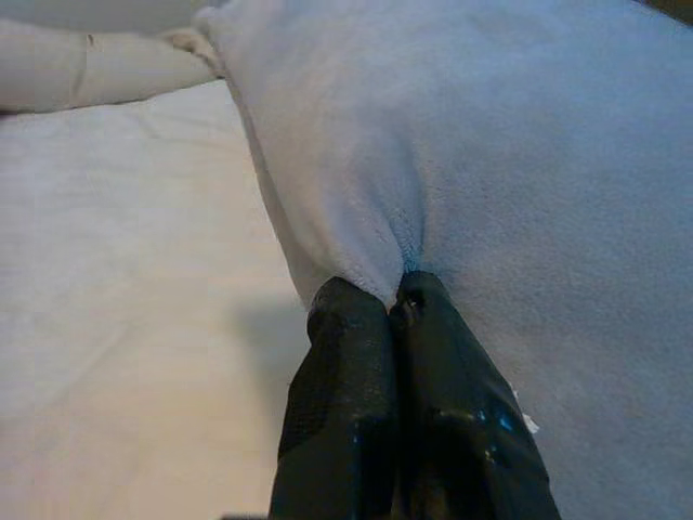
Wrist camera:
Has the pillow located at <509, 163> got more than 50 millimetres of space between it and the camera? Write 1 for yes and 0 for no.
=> 1
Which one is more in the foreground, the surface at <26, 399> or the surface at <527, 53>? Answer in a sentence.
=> Between the surface at <26, 399> and the surface at <527, 53>, the one that comes first in depth is the surface at <527, 53>.
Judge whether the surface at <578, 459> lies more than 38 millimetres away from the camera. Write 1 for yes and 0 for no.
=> 1
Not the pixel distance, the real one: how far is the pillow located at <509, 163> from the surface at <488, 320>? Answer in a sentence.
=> The 3D distance between the pillow located at <509, 163> and the surface at <488, 320> comes to 39 millimetres.
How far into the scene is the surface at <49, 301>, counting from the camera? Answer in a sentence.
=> From where the picture was taken, the surface at <49, 301> is about 415 millimetres away.
